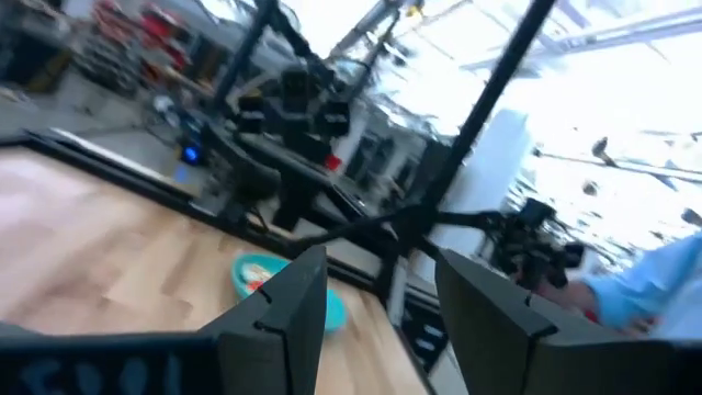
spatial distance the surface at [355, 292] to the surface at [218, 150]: 41 centimeters
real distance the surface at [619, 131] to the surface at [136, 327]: 473 centimeters
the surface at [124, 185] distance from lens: 66 centimeters
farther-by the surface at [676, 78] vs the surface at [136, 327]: 298 centimeters
